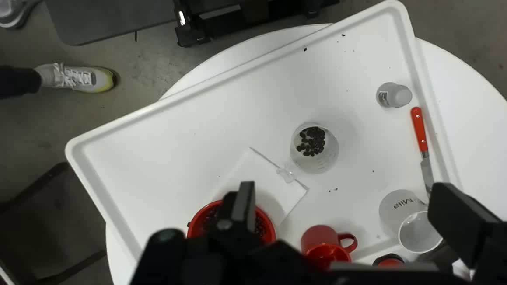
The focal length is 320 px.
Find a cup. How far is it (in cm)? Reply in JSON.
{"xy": [323, 250], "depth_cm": 63.6}
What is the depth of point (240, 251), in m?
0.102
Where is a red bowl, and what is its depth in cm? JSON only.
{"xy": [269, 228], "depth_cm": 62.2}
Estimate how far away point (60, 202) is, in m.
1.485
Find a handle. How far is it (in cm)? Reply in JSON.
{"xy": [414, 112], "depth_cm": 59.0}
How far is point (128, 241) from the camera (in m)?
0.640
